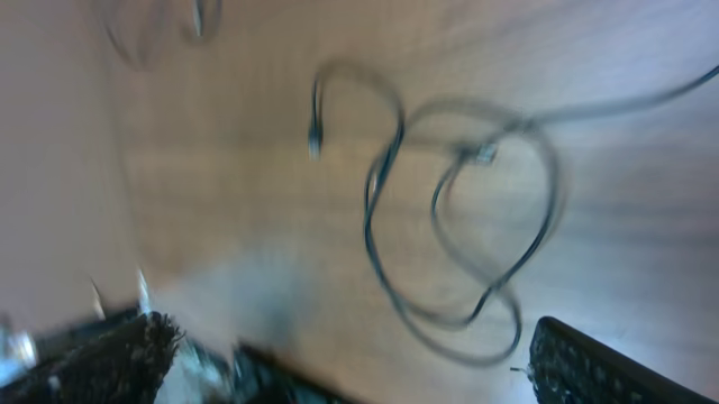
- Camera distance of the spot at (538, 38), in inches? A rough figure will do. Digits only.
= 12
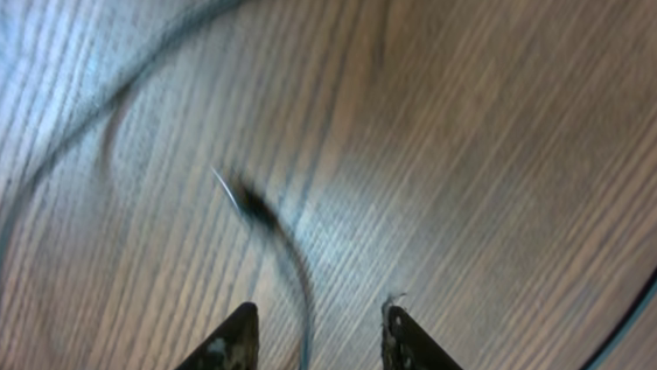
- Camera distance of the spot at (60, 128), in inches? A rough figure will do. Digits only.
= 7
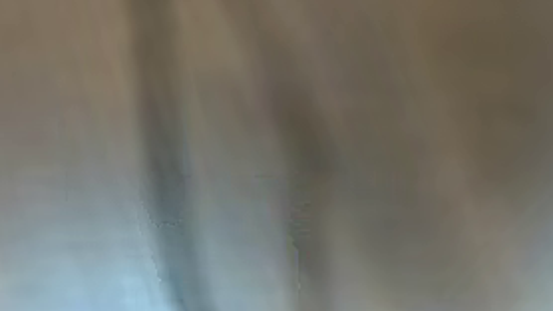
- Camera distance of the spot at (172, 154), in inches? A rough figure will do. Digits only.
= 8
